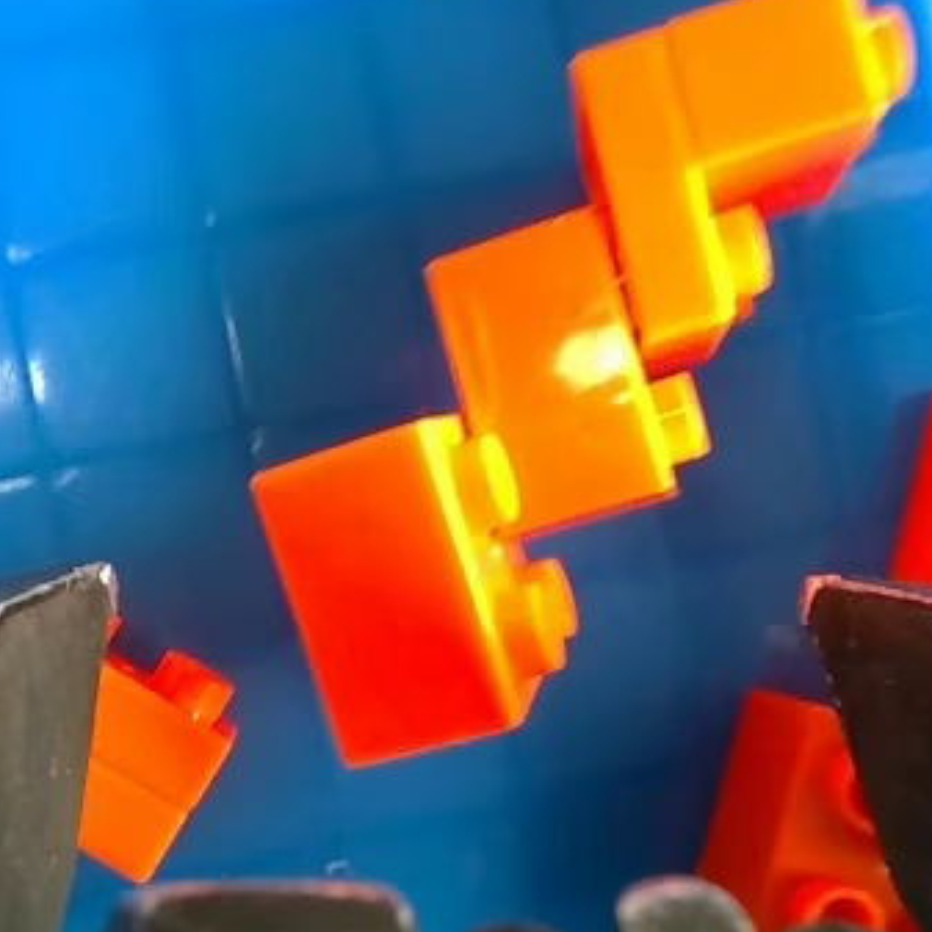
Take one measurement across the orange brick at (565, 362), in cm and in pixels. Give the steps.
Real span ≈ 3.1 cm
Edges: (522, 231), (614, 509)
Span in pixels = √((614 − 522)² + (509 − 231)²) = 293 px
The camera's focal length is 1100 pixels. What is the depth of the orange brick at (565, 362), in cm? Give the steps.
Depth = focal length × real span / span in pixels = 1100 × 3.1 / 293 = 11.6 cm
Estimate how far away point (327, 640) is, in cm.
11.2
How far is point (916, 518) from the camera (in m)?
0.134
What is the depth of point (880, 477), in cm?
13.6
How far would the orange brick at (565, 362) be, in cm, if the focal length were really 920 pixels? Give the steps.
Depth = focal length × real span / span in pixels = 920 × 3.1 / 293 = 9.7 cm
